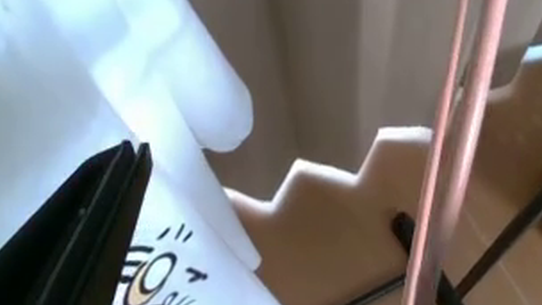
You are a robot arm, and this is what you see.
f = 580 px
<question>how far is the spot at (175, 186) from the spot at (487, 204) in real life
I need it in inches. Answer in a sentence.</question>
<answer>The direct distance between the spot at (487, 204) and the spot at (175, 186) works out to 37.4in.</answer>
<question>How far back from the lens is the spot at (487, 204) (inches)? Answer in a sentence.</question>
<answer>The camera is separated from the spot at (487, 204) by 46.8in.</answer>
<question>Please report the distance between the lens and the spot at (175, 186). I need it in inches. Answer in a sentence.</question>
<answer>Looking through the camera, the spot at (175, 186) is about 15.5in away.</answer>
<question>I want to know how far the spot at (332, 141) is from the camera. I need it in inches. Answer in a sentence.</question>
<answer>The estimated depth of the spot at (332, 141) from the camera is 45.3in.</answer>
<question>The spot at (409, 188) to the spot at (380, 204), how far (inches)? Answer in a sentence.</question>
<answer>From the spot at (409, 188) to the spot at (380, 204) it is 2.8in.</answer>
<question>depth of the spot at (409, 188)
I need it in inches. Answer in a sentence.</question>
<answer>The camera depth at the spot at (409, 188) is 48.1in.</answer>
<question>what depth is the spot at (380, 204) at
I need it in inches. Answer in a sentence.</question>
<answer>The estimated depth of the spot at (380, 204) from the camera is 47.7in.</answer>
